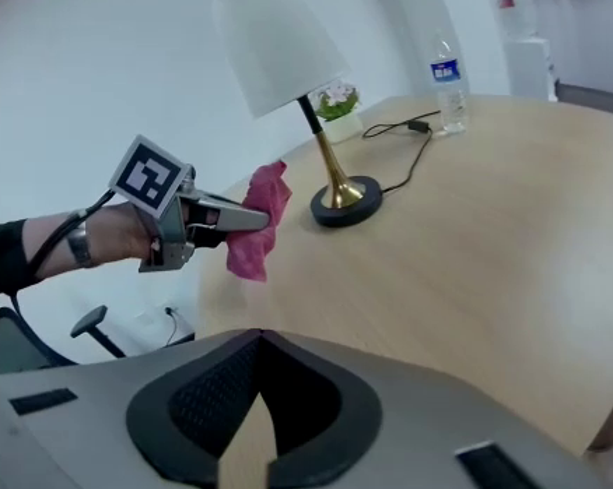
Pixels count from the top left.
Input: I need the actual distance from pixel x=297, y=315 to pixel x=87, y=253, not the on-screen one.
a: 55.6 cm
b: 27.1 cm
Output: b
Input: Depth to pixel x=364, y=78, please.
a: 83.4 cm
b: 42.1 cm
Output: a
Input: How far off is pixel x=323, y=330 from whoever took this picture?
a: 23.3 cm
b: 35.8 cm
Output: a
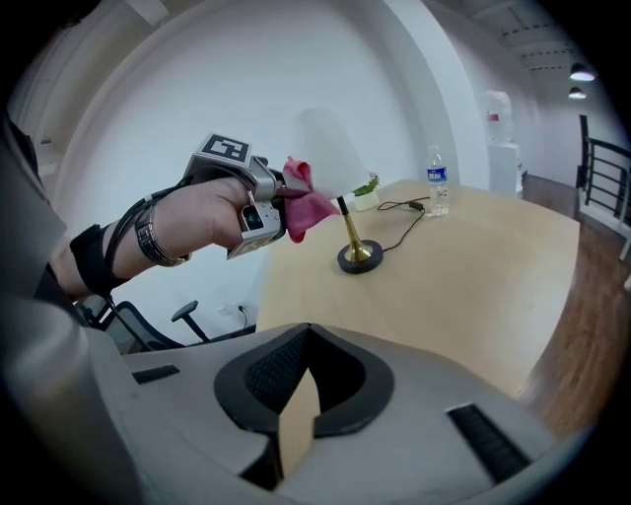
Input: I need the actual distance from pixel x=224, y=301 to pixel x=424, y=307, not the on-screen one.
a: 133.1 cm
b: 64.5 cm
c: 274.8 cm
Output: a
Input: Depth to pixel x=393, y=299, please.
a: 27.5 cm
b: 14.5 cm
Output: a
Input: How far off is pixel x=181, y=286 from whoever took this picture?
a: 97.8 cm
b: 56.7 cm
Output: a
